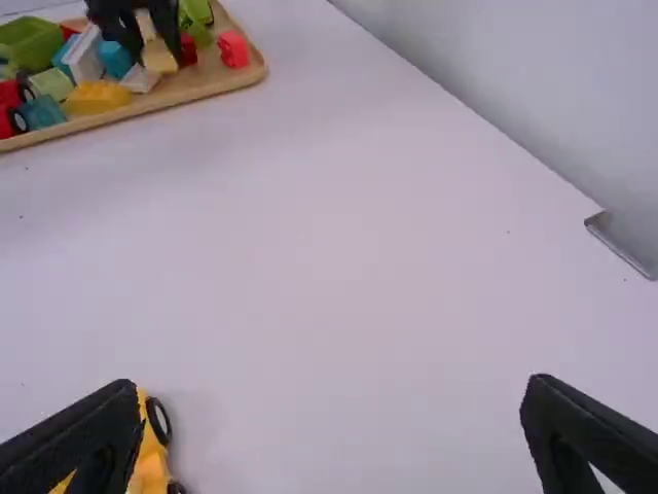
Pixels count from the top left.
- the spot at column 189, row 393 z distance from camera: 9.7 inches
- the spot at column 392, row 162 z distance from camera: 14.8 inches
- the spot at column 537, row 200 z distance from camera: 13.4 inches
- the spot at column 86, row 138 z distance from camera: 16.1 inches
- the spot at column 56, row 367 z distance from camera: 10.2 inches
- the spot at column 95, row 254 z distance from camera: 12.4 inches
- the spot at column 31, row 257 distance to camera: 12.4 inches
